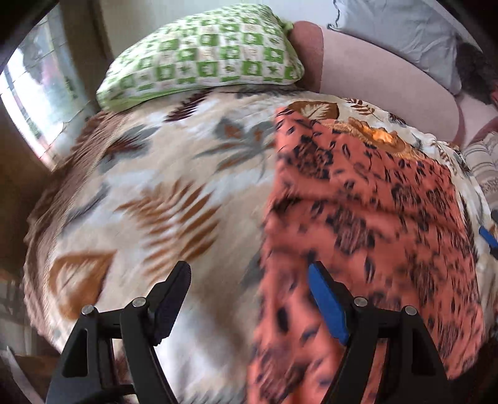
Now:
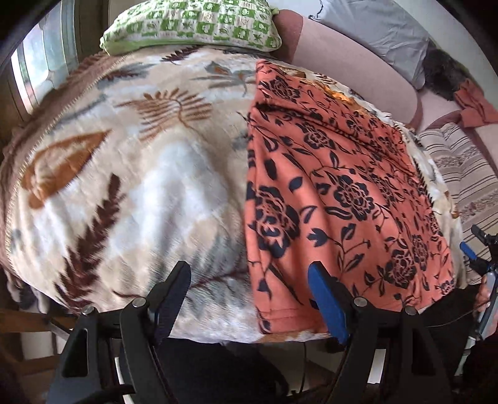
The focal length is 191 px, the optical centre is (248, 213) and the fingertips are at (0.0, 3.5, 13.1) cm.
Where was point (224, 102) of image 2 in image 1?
[235, 198]
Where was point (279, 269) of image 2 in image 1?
out of view
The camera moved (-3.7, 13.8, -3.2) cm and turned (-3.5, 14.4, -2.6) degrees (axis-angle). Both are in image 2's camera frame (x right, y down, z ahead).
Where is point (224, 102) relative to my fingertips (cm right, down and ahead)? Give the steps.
Match in image 1: (235, 198)
Lens distortion: too large to triangulate
Estimated depth ≈ 26.3 cm
Right of the camera ≈ -3.7 cm
Down from the camera ≈ -17.6 cm
From the fingertips = (right, down, depth) − fingertips = (-3.7, -17.6, 26.3) − (0.0, 3.5, 13.1) = (-3.7, -21.1, 13.2) cm
Between the fingers? no
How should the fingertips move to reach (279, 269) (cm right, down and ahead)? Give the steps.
Match in image 1: out of view, so can't triangulate
Estimated depth ≈ 15.2 cm
Right of the camera ≈ 2.6 cm
Down from the camera ≈ 4.6 cm
From the fingertips = (right, down, depth) − fingertips = (2.6, 4.6, 15.2) − (0.0, 3.5, 13.1) = (2.6, 1.1, 2.1) cm
Between the fingers? no
